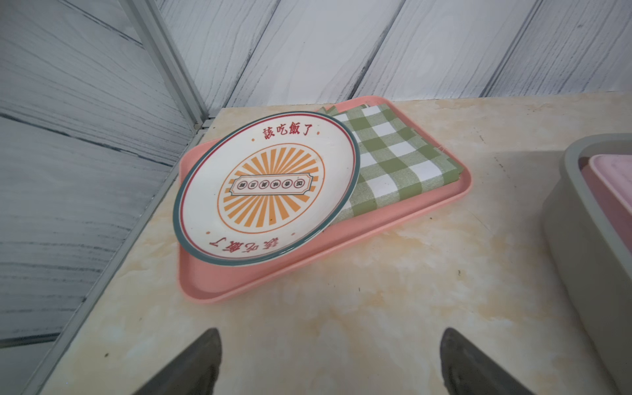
> If we only count the gripper's forward direction, how far is the pink tray at x=209, y=283 from the fingertips? No need to be exact. Spell it out.
eight centimetres
> How far must the arm move sideways so the gripper is aligned with the pink tray at x=209, y=283? No need to be exact. Spell it out.
ten centimetres to the left
